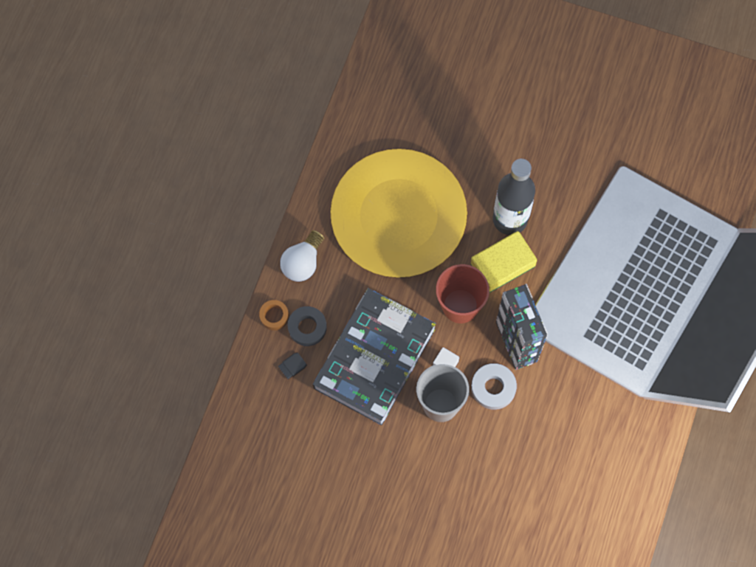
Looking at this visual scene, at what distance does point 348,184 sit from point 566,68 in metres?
0.441

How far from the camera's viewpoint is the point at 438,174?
95.35 inches

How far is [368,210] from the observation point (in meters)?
2.416

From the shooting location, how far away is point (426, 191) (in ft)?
7.954

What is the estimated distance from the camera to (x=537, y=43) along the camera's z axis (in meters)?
2.507

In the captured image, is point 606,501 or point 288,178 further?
point 288,178

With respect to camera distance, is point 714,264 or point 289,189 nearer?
point 714,264

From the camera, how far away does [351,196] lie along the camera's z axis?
241.6 cm

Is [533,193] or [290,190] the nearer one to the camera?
[533,193]

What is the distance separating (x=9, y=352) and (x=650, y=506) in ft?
4.731

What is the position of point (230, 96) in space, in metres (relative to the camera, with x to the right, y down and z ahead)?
(-0.330, -0.419, 3.177)

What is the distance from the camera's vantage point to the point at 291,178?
3.117 metres

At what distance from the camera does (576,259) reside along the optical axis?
237.6 centimetres

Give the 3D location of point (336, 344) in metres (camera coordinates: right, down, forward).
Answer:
(-0.068, 0.099, 2.315)

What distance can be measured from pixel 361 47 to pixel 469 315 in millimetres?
551

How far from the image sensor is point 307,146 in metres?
3.139

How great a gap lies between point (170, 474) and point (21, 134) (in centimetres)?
84.3
